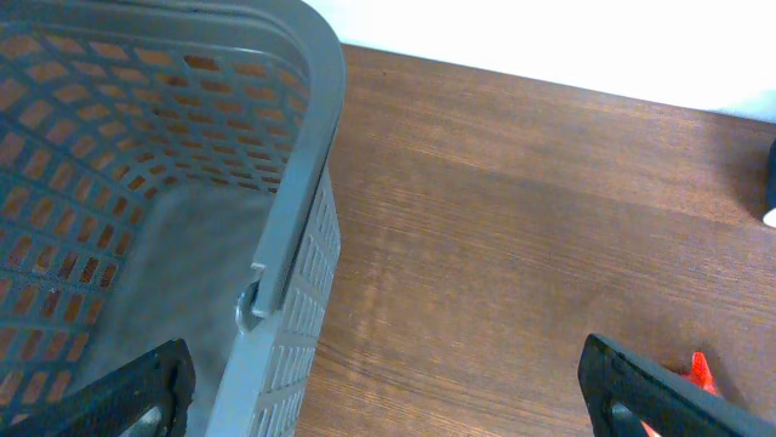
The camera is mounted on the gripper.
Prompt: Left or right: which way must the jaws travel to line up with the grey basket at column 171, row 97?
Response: left

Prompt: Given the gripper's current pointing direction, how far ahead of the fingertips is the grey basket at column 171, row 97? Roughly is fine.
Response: approximately 256 mm

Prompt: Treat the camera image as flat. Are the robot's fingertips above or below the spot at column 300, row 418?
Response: above

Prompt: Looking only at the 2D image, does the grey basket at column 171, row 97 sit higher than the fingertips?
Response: yes

